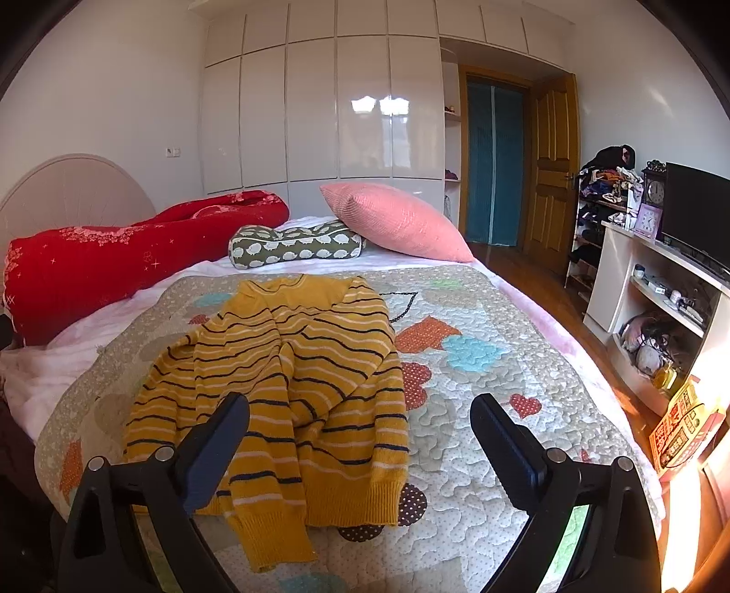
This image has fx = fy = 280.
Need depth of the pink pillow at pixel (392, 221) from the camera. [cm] ~67.0 centimetres
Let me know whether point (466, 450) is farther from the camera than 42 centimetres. no
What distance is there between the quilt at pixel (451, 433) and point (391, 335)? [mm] ~183 millimetres
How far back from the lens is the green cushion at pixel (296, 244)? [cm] ~78.6 centimetres
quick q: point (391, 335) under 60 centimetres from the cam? yes
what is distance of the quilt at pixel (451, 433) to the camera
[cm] ~26.9 centimetres
